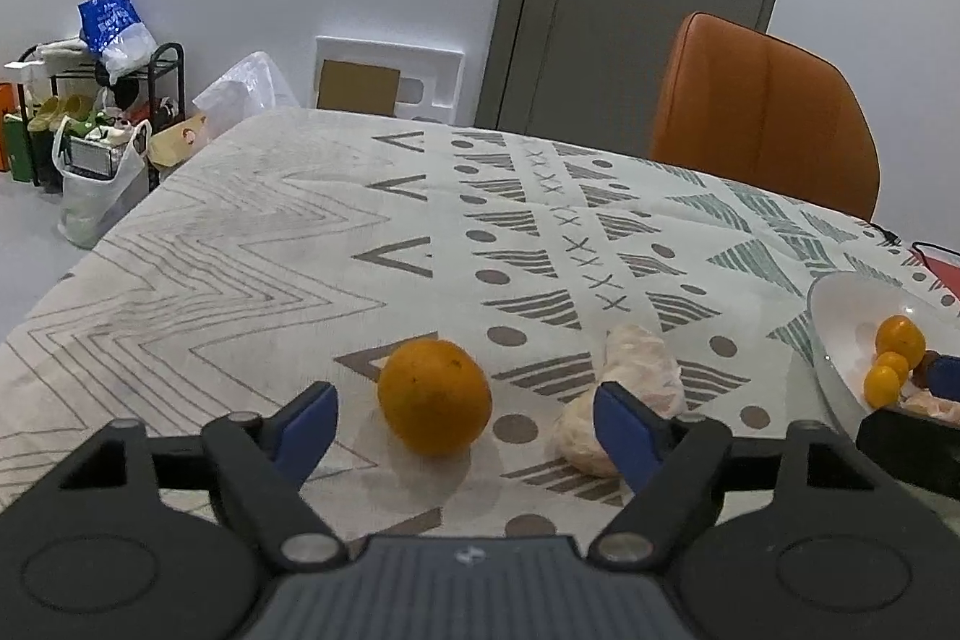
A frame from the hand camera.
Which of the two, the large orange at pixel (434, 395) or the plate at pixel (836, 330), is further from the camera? the plate
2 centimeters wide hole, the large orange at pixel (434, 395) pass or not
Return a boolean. false
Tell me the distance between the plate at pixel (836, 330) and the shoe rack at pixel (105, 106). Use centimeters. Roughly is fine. 188 centimeters
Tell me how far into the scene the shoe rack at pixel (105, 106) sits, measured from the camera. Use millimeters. 1397 millimeters
